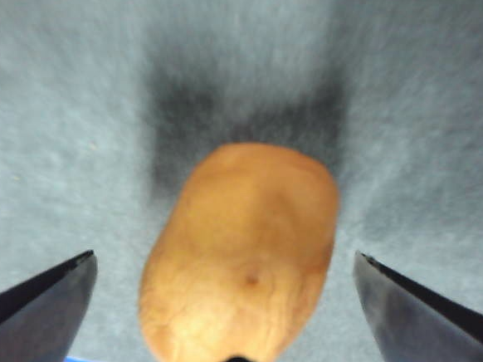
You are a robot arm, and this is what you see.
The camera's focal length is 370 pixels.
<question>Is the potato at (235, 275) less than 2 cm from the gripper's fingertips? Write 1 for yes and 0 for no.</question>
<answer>0</answer>
